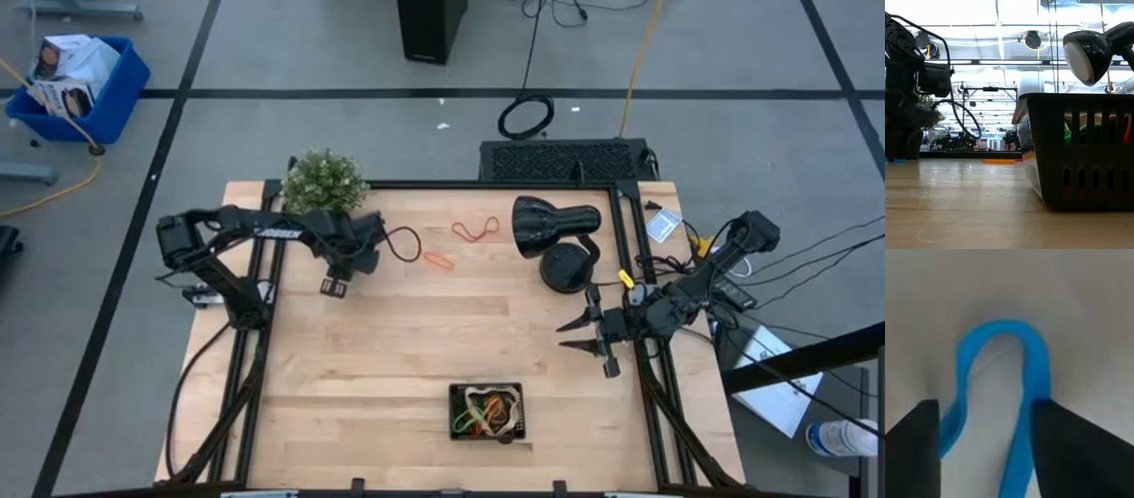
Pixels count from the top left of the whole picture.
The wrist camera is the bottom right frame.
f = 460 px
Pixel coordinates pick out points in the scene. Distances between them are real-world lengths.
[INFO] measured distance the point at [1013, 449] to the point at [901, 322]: 1.6 inches
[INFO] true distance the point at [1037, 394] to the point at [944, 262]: 1.4 inches
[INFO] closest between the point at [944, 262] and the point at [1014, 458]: The point at [944, 262]
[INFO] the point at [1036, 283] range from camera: 3.7 inches
